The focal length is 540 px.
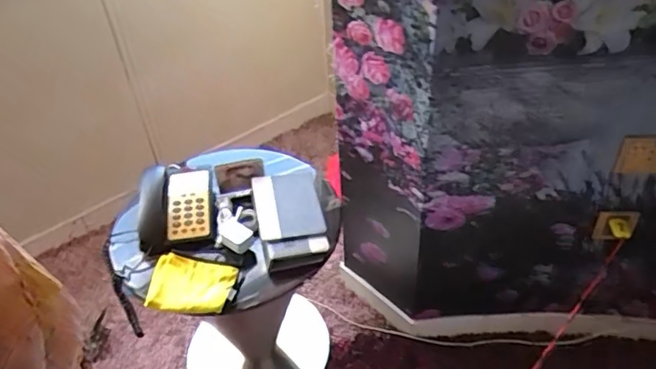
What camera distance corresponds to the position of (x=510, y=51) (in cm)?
98.7

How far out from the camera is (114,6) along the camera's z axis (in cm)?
164.0

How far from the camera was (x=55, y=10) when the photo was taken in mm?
1626

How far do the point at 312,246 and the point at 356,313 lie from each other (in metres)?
0.61

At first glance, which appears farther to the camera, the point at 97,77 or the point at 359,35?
the point at 97,77

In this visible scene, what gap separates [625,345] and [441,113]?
92.8 centimetres

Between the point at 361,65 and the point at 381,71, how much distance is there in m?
0.06

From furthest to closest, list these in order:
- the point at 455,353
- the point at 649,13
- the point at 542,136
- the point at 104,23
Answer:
the point at 104,23 → the point at 455,353 → the point at 542,136 → the point at 649,13

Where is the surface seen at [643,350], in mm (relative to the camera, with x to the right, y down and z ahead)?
(853, 451, 1462)

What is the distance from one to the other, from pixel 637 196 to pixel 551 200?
184mm

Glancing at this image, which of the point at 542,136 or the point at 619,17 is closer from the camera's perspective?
the point at 619,17

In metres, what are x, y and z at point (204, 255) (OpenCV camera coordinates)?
(-0.247, 0.143, 1.085)

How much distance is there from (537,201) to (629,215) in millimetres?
203

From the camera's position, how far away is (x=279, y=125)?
240.6 centimetres

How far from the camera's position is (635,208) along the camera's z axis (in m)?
1.20

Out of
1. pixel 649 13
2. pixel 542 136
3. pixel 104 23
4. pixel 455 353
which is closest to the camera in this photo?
pixel 649 13

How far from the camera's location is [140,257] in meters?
1.11

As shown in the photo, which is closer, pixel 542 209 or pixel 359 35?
pixel 359 35

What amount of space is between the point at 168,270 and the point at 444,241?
0.64 metres

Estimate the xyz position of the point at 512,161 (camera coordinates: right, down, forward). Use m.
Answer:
(0.390, -0.049, 1.138)

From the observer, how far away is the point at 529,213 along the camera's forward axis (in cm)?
124.1

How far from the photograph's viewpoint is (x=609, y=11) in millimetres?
939

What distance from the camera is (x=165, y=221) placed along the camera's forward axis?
45.31 inches
